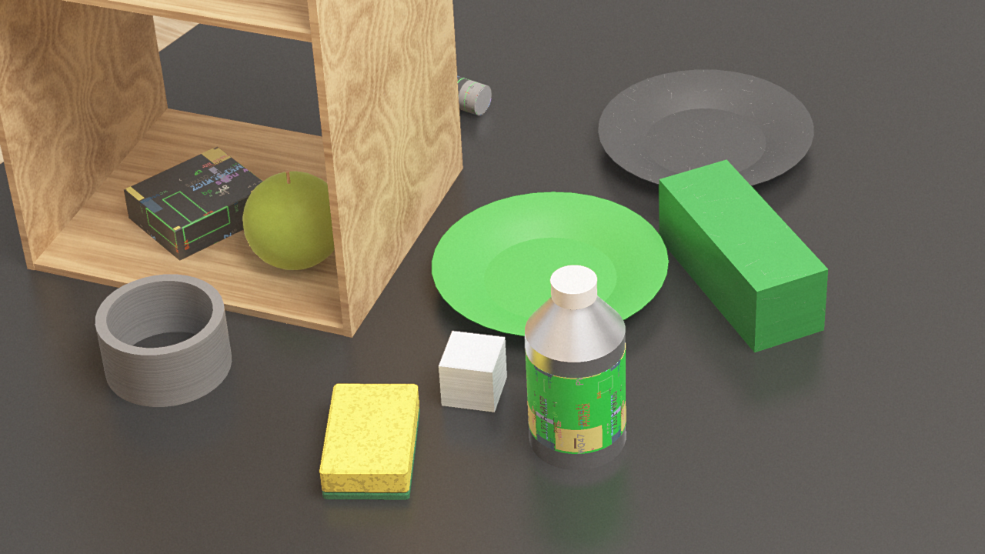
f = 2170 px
Tell me if the sponge at (370, 442) is farther away than the plate at (706, 125).
No
Next, the distance between the sponge at (370, 442) and the plate at (706, 125).
1.5 ft
The spot at (752, 81) or the cube at (472, 372): which one is nearer the camera?
The cube at (472, 372)
depth check: the spot at (155, 25) vs the block at (742, 255), which is farther
The spot at (155, 25)
